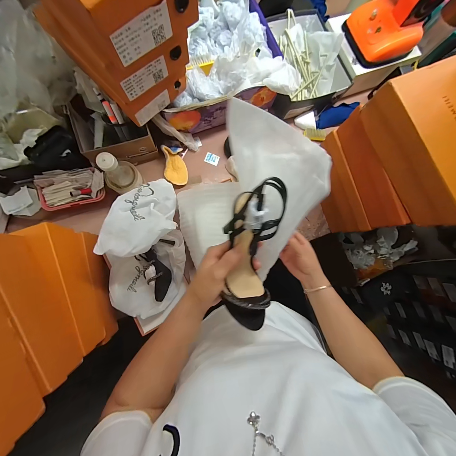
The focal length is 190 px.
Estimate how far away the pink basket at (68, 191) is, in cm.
55.0
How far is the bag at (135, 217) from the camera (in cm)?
49.1
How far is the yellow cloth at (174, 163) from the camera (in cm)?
62.1
